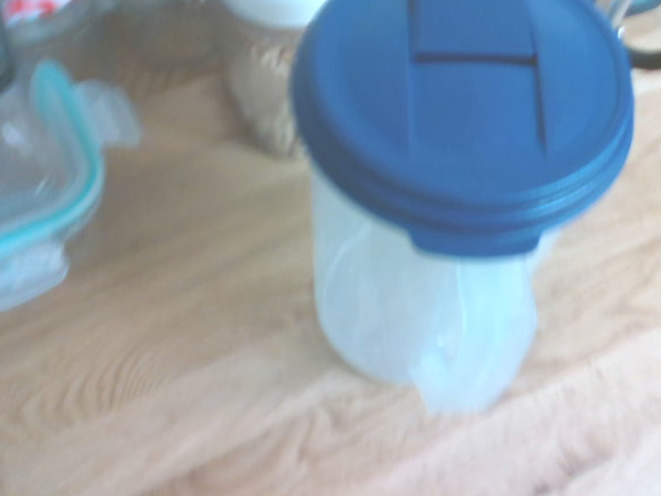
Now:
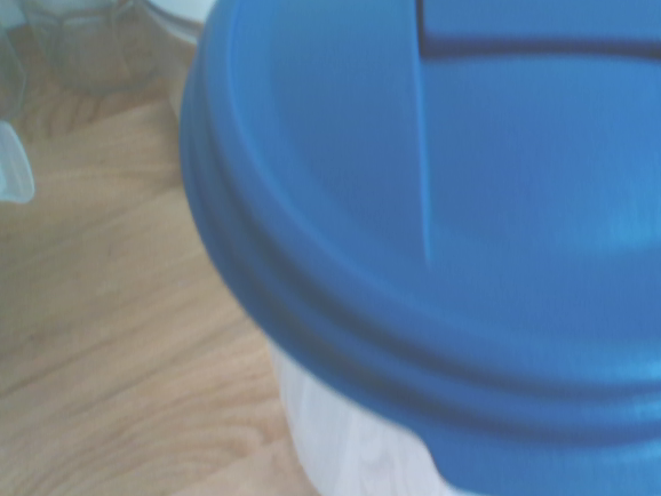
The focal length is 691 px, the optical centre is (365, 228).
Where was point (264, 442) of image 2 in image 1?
[296, 321]
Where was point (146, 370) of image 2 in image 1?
[213, 271]
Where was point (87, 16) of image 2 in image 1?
[168, 10]
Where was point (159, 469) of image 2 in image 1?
[224, 336]
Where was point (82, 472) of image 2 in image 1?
[171, 336]
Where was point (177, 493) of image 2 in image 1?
[238, 351]
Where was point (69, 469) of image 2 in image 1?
[161, 333]
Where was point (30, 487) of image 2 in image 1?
[134, 344]
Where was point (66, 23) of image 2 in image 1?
[151, 14]
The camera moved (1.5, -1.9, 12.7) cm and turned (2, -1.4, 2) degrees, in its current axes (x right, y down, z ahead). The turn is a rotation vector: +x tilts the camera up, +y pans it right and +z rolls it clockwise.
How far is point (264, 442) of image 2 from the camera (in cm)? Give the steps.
Match in image 1: (296, 321)
Lens distortion: small
With the camera's turn undone = (296, 321) rotated by (-2, 1.4, -2) degrees = (316, 348)
Disparity in y = 348 − 442 = -94 px
Pixels from centre = 348 − 228 = 120 px
Depth = (focal length × move down − pixels from centre × move ahead) / disparity = (691 × (-1.9) − 120 × 12.7) / (-94) = (-1312.9 − 1524) / (-94) = -2836.9 / (-94) = 30.2 cm
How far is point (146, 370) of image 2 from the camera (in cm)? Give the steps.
Match in image 1: (213, 271)
Lens distortion: small
With the camera's turn undone = (213, 271) rotated by (-2, 1.4, -2) degrees = (232, 300)
Disparity in x = 232 − 146 = 86 px
Pixels from centre = 232 − 365 = -133 px
Depth = (focal length × move right − pixels from centre × move ahead) / disparity = (691 × 1.5 − (-133) × 12.7) / 86 = (1036.5 − (-1689.1)) / 86 = 2725.6 / 86 = 31.7 cm
